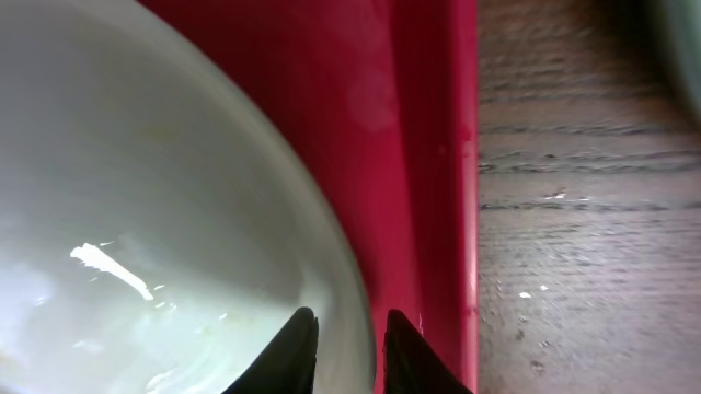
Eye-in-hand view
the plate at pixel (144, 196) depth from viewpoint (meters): 0.097
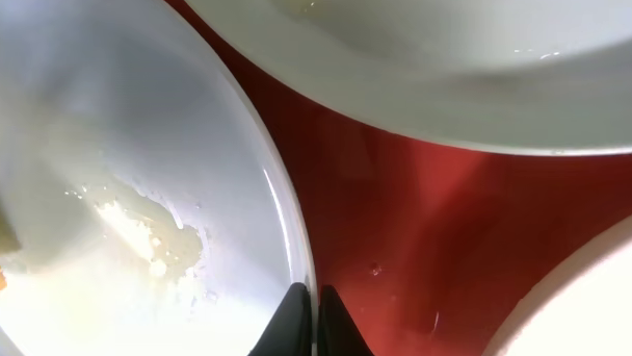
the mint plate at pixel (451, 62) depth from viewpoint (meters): 0.078
